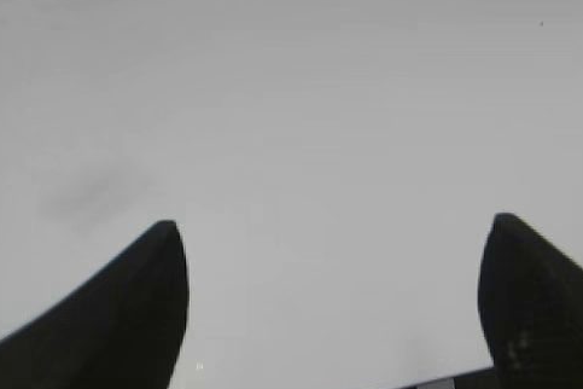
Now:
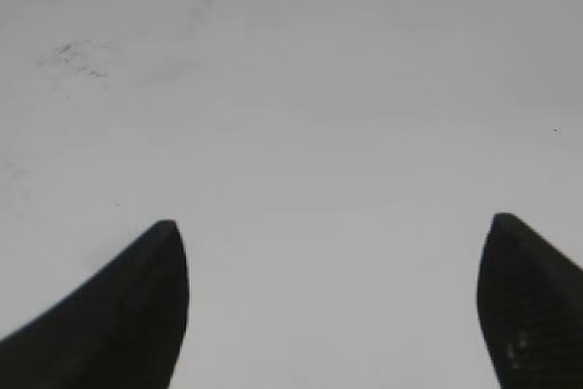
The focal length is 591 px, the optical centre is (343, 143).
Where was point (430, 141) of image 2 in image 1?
[408, 48]
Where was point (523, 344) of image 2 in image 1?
on the gripper
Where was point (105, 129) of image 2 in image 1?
[50, 56]
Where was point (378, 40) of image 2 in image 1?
out of view
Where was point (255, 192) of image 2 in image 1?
[222, 117]
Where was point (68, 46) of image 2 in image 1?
out of view
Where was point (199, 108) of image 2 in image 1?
[152, 25]
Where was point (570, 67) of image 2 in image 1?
out of view
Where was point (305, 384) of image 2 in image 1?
[289, 314]
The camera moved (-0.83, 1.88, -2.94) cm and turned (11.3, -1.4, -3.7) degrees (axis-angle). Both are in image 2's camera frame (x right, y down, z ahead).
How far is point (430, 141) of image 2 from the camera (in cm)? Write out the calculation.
Match in image 1: (408, 48)
Lens distortion: small
With the camera's turn undone = (408, 48) rotated by (-11.3, 1.4, 3.7) degrees = (424, 170)
Parallax in y = 170 - 141 = 29 px
Pixels from centre = 170 - 143 = 27 px
Depth = (focal length * move down - pixels from centre * move ahead) / parallax = (591 * 1.88 - 27 * (-2.94)) / 29 = (1111.08 - (-79.38)) / 29 = 1190.46 / 29 = 41.1 cm
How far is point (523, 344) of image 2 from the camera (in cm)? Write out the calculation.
Match in image 1: it moves with the camera, so can't triangulate
Depth ≈ 10.1 cm
